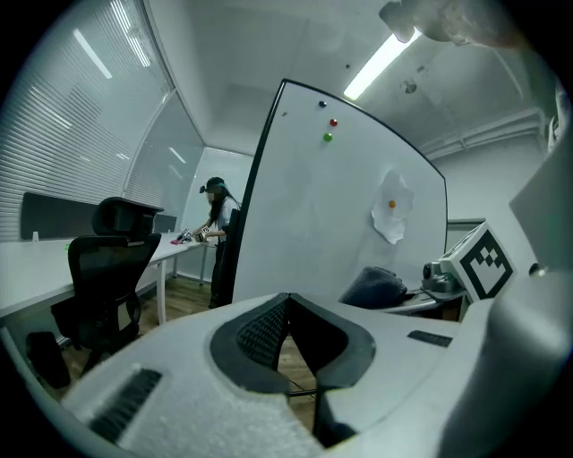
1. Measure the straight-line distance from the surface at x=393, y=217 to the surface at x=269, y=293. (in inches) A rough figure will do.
Around 21 inches, point to point.
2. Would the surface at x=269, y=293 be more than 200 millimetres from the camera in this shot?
Yes.
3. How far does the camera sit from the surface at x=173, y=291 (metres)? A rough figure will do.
1.43 metres, roughly.
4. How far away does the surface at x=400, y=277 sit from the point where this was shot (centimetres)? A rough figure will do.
It's 47 centimetres away.
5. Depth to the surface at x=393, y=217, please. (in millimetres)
The camera is 456 millimetres from the surface at x=393, y=217.
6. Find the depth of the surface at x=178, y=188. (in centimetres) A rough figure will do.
165 centimetres or so.
